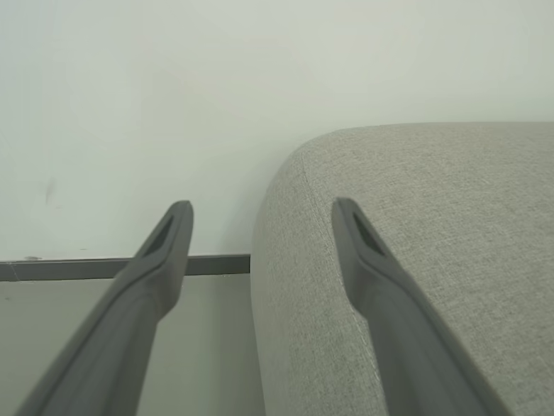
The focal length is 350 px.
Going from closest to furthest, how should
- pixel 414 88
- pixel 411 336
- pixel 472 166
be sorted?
pixel 411 336 < pixel 472 166 < pixel 414 88

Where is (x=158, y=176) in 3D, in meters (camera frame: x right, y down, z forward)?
(-0.160, -0.043, 0.466)

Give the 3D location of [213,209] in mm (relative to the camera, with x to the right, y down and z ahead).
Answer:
(-93, 2, 518)

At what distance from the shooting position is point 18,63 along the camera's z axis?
1.133 feet

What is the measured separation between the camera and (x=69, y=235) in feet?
1.683

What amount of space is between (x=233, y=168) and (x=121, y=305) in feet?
1.353

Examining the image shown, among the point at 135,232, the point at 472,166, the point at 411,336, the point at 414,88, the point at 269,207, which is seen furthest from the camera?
the point at 135,232

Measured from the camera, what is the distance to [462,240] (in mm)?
216

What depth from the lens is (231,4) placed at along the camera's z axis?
1.119ft

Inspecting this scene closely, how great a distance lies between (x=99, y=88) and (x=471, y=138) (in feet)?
1.255

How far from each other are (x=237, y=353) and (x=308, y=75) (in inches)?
15.58

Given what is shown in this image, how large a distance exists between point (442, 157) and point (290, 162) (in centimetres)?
12.9

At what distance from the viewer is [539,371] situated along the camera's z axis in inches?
6.25

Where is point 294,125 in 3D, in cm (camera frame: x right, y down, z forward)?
(2.3, -10.4, 44.2)

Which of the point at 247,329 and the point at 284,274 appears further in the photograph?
the point at 247,329

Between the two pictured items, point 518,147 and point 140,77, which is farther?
point 140,77

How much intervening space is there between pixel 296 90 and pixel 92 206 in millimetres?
326

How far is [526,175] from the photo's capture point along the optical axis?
0.872 ft

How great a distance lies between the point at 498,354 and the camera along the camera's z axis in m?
0.166

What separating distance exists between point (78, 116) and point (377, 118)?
0.366 m

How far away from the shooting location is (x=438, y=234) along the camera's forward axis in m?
0.221

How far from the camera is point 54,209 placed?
0.478 metres

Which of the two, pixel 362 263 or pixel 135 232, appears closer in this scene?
pixel 362 263
